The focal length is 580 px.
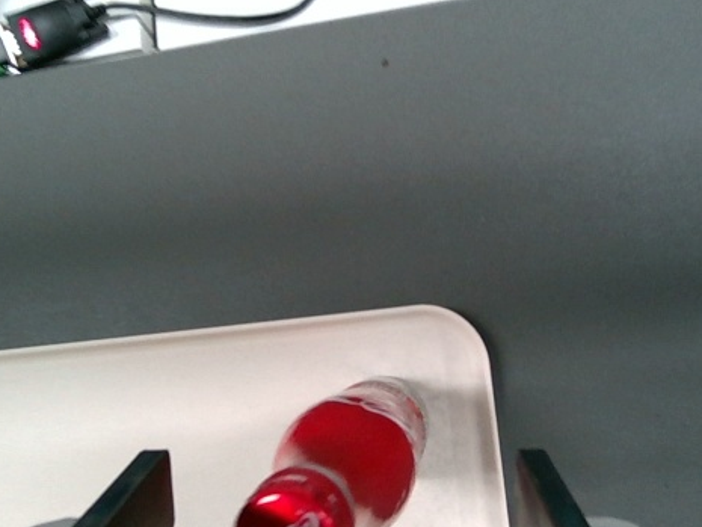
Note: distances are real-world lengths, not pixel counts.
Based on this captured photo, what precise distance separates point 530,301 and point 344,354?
0.11m

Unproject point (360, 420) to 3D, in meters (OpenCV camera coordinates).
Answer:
(0.004, 0.059, 0.218)

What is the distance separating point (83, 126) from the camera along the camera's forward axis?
36.5cm

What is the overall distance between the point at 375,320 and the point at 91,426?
0.575 ft

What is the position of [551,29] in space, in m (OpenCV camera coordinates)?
(0.116, -0.136, 0.331)

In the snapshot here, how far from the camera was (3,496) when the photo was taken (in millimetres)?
342

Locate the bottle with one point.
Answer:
[344,473]

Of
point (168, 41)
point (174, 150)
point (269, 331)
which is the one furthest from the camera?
point (168, 41)

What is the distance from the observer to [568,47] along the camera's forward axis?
1.077ft

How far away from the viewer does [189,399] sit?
33.3 centimetres

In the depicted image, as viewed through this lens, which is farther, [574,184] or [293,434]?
[574,184]

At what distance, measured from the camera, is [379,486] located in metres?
0.20

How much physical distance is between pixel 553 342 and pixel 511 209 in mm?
76

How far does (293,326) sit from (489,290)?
0.364 feet

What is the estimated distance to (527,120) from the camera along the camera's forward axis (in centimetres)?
32.6

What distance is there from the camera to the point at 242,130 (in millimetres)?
350

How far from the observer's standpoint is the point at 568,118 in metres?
0.32
